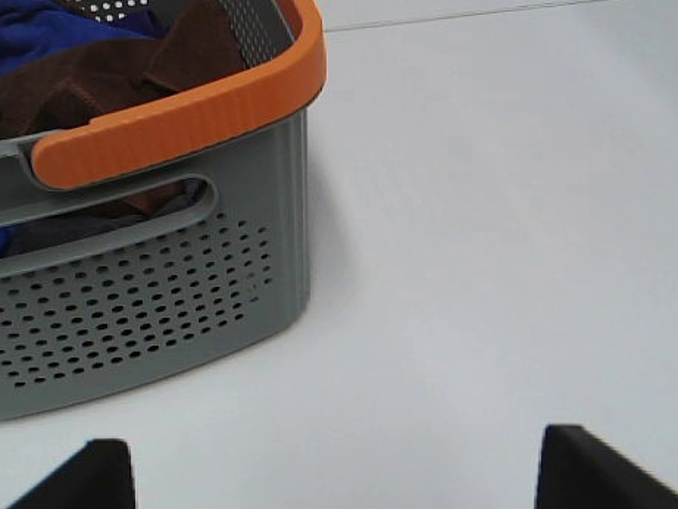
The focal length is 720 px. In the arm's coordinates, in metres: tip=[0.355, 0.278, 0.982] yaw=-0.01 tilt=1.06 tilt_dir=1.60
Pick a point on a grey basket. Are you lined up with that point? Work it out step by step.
Grey basket: pixel (112, 309)
Spot straight below the gripper: below the picture
Offset right in the picture: about -0.116 m
Offset up in the picture: about 0.179 m
Picture right, in the arm's axes = (cos(yaw), sin(yaw)) = (cos(-0.01), sin(-0.01)) = (1.000, -0.010)
Picture up, in the arm's axes = (-sin(yaw), cos(yaw)) = (0.010, 1.000)
Move = offset right * picture right + offset up * picture up = -0.116 * (1.000, -0.010) + 0.179 * (0.010, 1.000) = (-0.114, 0.180) m
Goal = tip + move = (0.355, 0.278) + (-0.114, 0.180) = (0.241, 0.458) m
Length of the move = sqrt((-0.114)^2 + 0.180^2) = 0.213 m
Lined up (within 0.02 m)? 0.213 >= 0.02, so no
